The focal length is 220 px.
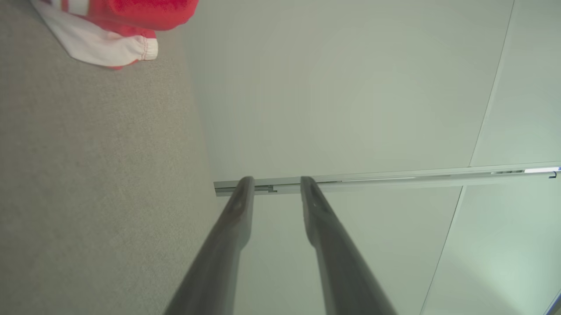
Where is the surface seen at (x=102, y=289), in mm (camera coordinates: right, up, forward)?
(-138, -108, 162)

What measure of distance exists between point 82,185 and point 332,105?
0.580 metres

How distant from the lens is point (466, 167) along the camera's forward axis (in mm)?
628

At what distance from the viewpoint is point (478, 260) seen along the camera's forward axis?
741 millimetres

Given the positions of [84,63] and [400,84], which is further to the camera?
[400,84]

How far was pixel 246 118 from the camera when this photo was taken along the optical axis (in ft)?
2.190

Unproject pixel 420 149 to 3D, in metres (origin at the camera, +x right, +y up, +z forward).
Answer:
(0.404, 0.007, 0.620)

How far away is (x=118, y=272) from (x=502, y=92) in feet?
2.718

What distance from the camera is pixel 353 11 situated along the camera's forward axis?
543mm

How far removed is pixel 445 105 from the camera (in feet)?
1.865

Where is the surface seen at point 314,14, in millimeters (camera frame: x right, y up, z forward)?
(90, 356, 557)

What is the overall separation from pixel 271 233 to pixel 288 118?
48.2 cm

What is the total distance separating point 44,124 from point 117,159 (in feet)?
0.210

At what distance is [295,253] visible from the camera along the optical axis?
2.981ft

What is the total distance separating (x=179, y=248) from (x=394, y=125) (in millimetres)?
592

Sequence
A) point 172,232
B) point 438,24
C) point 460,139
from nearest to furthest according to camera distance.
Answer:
1. point 172,232
2. point 438,24
3. point 460,139

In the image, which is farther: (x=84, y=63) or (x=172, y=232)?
(x=172, y=232)

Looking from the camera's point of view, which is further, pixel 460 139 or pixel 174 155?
pixel 460 139

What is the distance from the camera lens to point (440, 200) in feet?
2.191

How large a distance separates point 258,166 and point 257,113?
0.589 ft

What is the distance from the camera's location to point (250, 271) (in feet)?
3.073

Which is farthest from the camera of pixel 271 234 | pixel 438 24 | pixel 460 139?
pixel 271 234

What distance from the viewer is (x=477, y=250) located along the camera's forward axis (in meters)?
0.722
